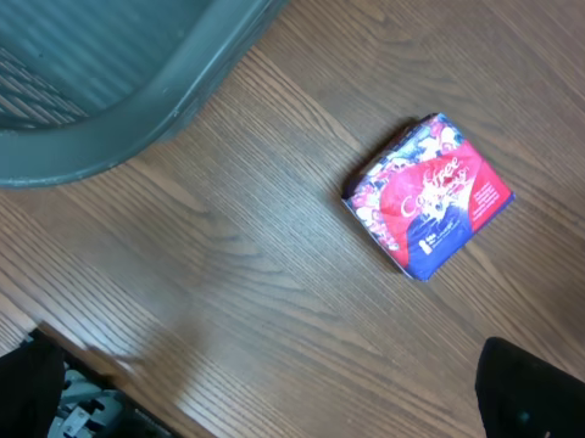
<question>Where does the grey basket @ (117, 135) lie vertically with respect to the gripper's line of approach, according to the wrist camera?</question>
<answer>Up by 0.028 m</answer>
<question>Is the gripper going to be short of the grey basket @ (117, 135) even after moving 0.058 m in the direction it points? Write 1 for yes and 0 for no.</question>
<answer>1</answer>
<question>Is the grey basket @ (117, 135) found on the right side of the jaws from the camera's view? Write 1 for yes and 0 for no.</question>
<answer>0</answer>
